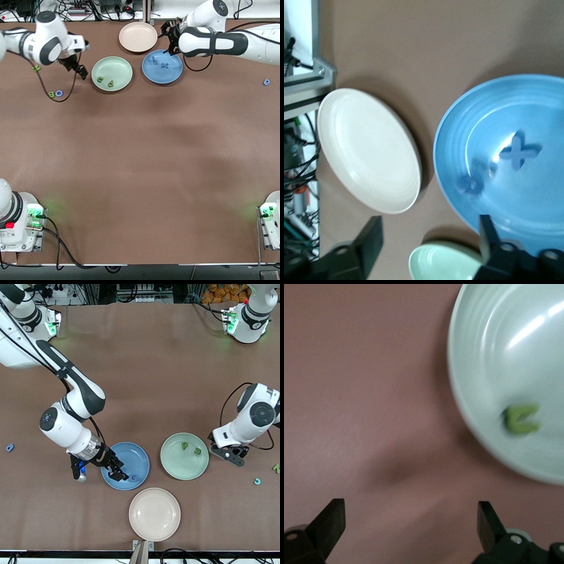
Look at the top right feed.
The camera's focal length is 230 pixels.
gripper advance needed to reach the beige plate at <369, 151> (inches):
7.4
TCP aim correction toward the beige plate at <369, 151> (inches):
left: 4.1, then up: 0.8
